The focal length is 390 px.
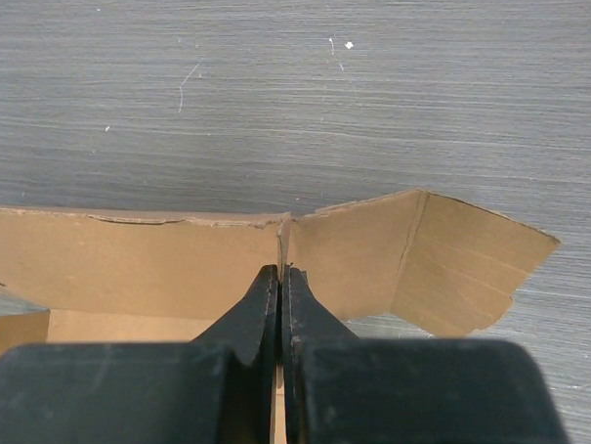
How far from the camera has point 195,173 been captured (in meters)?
0.374

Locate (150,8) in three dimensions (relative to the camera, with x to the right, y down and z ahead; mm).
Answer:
(-159, -235, 416)

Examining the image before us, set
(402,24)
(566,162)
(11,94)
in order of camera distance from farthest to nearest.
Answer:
1. (11,94)
2. (402,24)
3. (566,162)

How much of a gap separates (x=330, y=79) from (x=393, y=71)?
0.197 feet

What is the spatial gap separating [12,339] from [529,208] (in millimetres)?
474

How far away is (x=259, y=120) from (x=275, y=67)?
58 mm

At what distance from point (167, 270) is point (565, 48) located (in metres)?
0.397

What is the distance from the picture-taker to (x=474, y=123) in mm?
354

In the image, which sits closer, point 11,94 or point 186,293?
point 186,293

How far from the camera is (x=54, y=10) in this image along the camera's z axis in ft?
1.411

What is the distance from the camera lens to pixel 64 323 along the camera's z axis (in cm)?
35.8

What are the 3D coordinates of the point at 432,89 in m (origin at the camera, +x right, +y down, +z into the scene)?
(0.128, -0.124, 0.364)

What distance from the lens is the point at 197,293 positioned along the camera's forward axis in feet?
0.947

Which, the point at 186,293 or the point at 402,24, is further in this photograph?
the point at 402,24

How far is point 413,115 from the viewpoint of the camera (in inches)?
14.22

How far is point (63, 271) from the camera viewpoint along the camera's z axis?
0.276 m

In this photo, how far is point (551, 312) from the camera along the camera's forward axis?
31.8 centimetres

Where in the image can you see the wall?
[124, 262]
